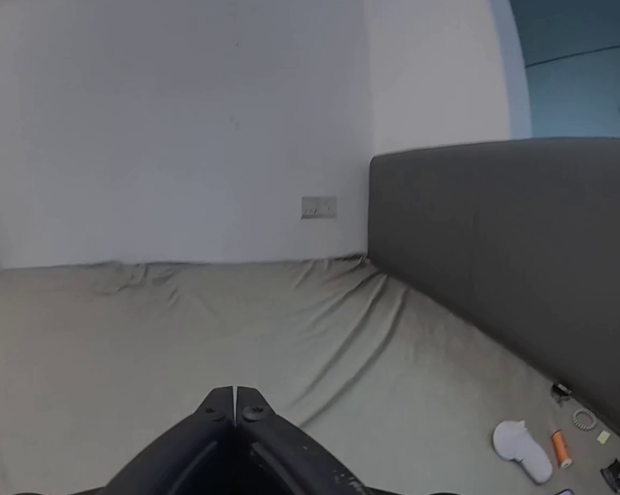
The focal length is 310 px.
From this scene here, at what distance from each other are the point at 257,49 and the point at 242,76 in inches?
6.36

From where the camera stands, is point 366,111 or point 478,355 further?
point 366,111

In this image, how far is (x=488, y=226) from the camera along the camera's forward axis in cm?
74.0

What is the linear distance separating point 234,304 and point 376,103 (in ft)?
3.846

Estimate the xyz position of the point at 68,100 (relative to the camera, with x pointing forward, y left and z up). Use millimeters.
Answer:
(1045, 1120, 748)

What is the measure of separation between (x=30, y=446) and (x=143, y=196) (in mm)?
1188

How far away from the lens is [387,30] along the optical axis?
1.178m

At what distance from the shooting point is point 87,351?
0.553 metres

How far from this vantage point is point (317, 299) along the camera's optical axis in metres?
0.999

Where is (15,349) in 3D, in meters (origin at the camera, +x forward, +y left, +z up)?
(0.480, 0.714, -0.259)

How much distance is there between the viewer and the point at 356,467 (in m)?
0.364

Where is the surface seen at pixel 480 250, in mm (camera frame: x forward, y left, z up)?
(771, -472, -4)

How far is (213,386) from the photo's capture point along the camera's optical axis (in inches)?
20.50

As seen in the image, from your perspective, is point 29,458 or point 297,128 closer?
point 29,458

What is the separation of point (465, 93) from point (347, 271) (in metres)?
0.825

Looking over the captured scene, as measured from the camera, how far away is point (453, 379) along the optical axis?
1.875 feet

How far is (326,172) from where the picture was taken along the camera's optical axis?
144.6cm

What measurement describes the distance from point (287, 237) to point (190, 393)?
1026mm

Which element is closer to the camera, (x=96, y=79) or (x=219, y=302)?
(x=219, y=302)

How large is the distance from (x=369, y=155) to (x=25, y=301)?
5.366 ft

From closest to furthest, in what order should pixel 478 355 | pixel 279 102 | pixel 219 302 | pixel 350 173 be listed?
pixel 478 355
pixel 219 302
pixel 279 102
pixel 350 173

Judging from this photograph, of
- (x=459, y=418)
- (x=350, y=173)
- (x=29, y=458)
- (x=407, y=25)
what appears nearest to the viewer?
(x=29, y=458)

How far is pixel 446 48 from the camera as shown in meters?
0.861
